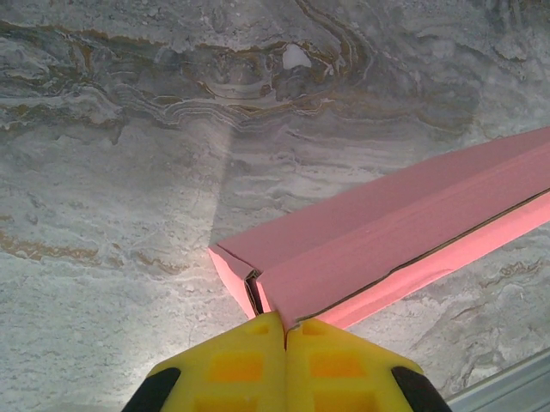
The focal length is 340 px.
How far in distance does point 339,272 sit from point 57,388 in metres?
0.200

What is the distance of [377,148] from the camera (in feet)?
0.852

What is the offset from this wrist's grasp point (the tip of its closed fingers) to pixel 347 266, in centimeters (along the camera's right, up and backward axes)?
(1.8, 1.8, -0.4)

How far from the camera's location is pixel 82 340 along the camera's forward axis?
7.89 inches

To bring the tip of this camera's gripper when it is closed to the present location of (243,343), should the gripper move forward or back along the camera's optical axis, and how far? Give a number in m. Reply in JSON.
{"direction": "back", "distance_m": 0.020}

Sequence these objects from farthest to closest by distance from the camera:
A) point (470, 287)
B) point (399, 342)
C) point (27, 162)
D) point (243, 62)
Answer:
point (470, 287) → point (399, 342) → point (243, 62) → point (27, 162)

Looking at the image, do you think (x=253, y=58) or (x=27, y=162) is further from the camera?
(x=253, y=58)

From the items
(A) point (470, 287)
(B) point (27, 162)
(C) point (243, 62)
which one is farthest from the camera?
(A) point (470, 287)

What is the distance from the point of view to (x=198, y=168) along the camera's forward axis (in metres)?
0.220

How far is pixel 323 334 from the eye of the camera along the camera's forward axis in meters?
0.076

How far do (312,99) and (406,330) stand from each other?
7.66 inches

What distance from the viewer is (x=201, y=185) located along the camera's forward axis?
0.221 metres

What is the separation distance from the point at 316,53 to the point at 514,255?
0.249 metres

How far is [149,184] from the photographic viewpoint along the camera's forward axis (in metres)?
0.211

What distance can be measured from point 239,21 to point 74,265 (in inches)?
7.43

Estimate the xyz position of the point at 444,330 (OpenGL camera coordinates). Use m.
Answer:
(0.139, -0.103, -0.280)

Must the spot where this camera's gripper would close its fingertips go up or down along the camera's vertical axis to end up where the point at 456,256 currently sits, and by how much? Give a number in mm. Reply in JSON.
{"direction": "up", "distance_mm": 20}

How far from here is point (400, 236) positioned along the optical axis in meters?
0.106

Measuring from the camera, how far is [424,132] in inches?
10.75

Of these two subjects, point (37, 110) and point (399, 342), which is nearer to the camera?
point (37, 110)

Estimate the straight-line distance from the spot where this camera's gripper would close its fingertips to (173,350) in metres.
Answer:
0.153

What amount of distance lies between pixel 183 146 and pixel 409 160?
17.3 cm

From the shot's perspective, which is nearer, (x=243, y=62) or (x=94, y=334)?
(x=94, y=334)

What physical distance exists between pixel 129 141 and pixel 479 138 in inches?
10.99

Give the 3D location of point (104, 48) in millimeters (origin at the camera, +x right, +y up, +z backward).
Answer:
(-106, 96, -203)

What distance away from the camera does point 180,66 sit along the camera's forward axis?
216 mm

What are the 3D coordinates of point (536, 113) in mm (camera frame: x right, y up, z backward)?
(240, 86, -310)
